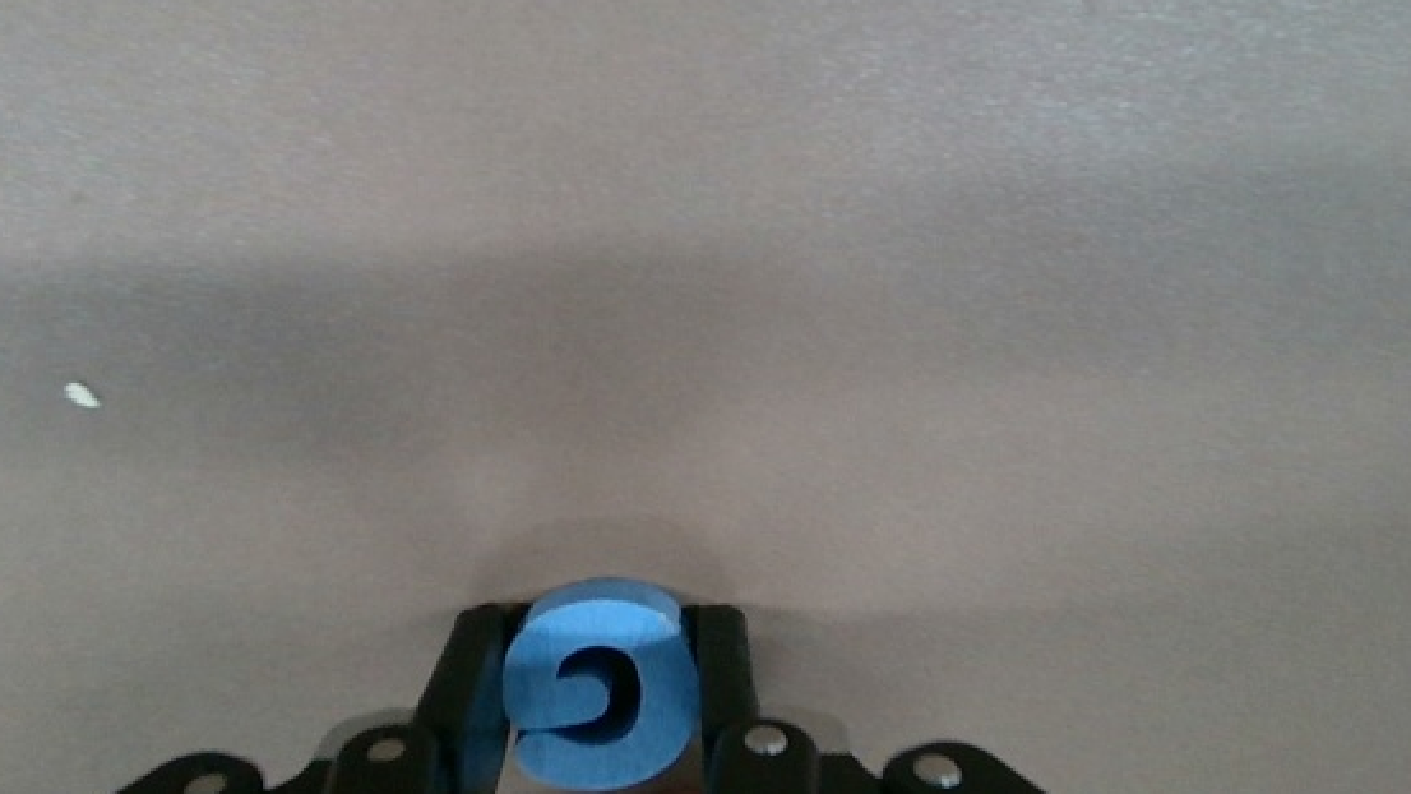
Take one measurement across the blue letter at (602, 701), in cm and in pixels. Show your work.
True size: about 3.1 cm
Opposite edges: (602, 580), (602, 790)
Apparent size = 790 - 580 = 210 px
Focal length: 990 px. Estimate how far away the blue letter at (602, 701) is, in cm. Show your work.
Depth = focal length * true size / apparent size = 990 * 3.1 / 210 = 14.6 cm
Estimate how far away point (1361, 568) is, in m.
0.154
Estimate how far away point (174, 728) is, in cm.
16.0
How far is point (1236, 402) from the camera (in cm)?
15.1
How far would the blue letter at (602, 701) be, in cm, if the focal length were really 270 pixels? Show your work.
Depth = focal length * true size / apparent size = 270 * 3.1 / 210 = 4.0 cm
